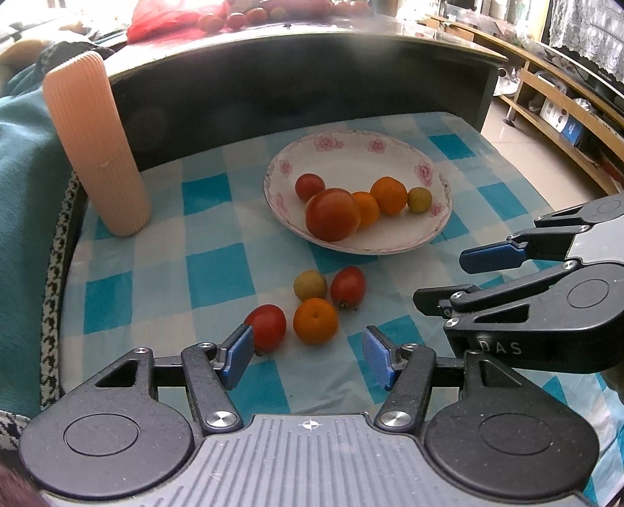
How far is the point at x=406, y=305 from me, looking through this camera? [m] about 0.228 m
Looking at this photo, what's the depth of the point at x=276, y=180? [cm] about 28.0 cm
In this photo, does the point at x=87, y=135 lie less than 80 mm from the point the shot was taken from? no
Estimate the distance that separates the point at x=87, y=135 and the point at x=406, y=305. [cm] about 29.4 cm
